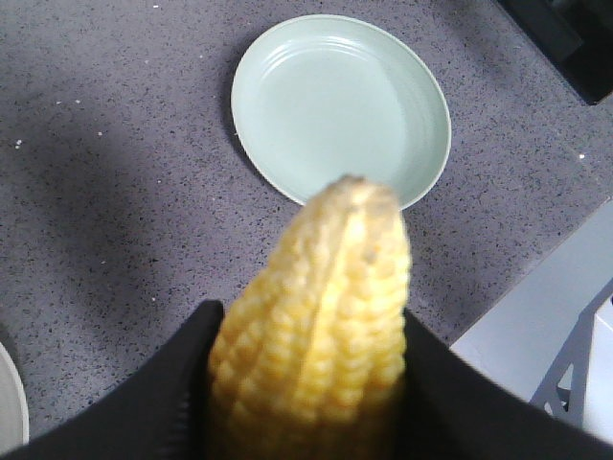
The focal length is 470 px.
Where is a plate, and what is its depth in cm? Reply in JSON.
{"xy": [335, 100], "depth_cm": 43.7}
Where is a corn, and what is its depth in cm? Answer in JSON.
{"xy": [307, 363], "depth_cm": 8.2}
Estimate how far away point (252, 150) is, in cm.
38.2
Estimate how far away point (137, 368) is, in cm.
33.2
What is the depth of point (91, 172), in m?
0.37
